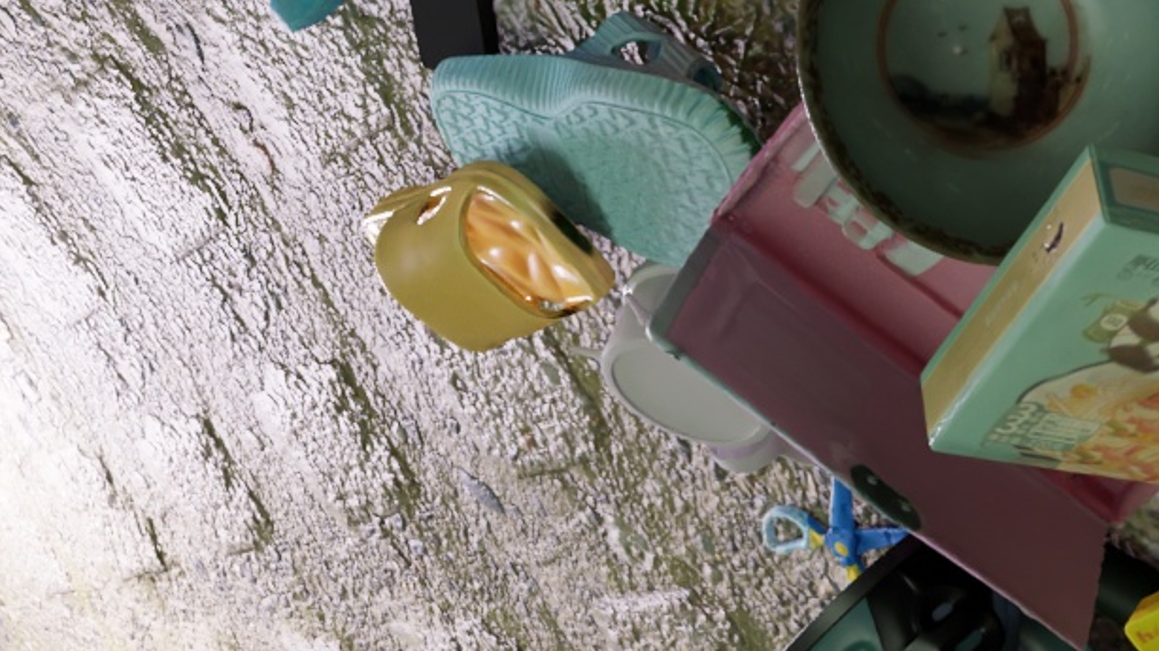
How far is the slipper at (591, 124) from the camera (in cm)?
88.4
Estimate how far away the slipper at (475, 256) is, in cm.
96.9
